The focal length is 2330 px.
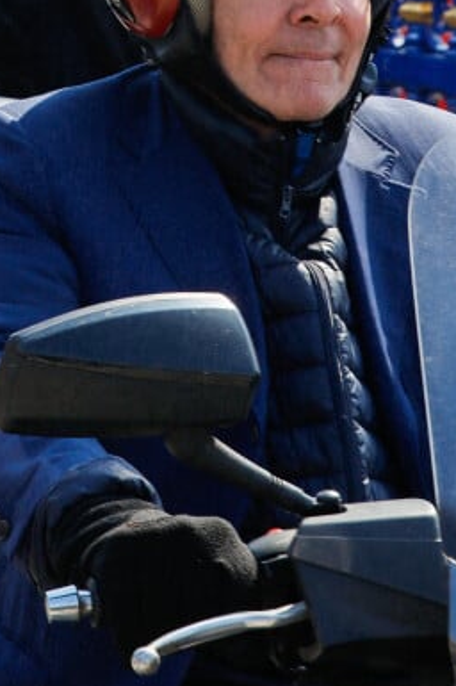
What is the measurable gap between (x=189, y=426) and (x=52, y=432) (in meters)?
0.09

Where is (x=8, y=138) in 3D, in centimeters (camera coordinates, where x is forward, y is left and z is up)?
(215, 20, 19)

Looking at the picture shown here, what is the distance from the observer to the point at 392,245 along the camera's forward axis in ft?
7.07

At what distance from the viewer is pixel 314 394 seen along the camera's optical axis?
2.01 metres

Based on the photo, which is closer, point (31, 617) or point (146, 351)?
point (146, 351)

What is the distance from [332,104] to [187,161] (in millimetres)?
142

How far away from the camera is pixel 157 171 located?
2102 mm

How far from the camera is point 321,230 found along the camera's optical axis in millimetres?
2125

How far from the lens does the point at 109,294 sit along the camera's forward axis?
2.06m

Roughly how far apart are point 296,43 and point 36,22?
2.80 metres

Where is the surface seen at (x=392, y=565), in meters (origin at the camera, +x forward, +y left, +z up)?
(1.41, -0.10, -0.13)

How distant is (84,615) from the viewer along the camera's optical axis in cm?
157

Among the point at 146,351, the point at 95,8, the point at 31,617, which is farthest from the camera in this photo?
the point at 95,8

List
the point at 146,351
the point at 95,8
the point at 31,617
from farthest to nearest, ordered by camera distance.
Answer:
the point at 95,8 > the point at 31,617 > the point at 146,351

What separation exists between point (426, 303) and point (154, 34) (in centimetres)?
67

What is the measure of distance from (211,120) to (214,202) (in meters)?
0.09

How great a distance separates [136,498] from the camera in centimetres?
167

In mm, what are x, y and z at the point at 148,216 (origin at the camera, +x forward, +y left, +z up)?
(2075, 71, 113)

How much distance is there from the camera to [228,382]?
1463 mm

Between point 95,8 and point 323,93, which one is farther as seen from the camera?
point 95,8

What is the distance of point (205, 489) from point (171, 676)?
17cm

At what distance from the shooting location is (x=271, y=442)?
201 centimetres
